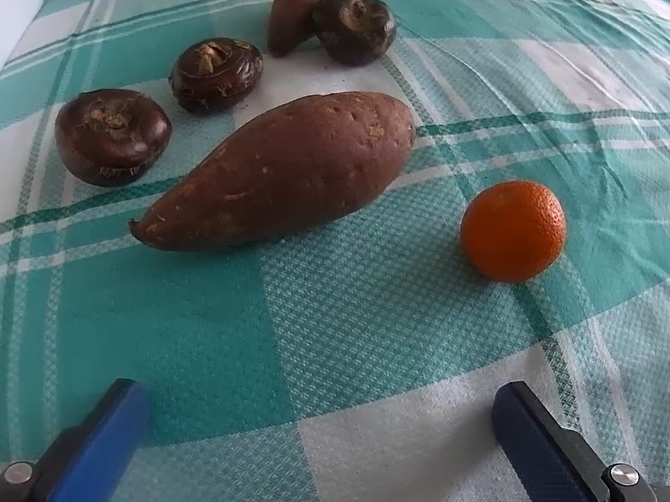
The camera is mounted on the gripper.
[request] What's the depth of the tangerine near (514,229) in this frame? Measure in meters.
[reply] About 0.110 meters.
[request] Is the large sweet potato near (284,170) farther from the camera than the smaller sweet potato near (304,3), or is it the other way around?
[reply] The smaller sweet potato.
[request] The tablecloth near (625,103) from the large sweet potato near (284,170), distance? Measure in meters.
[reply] About 0.225 meters.
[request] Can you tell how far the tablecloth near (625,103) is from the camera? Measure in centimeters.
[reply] About 19.0 centimeters.
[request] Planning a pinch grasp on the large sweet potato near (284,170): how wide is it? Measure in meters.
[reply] About 0.037 meters.
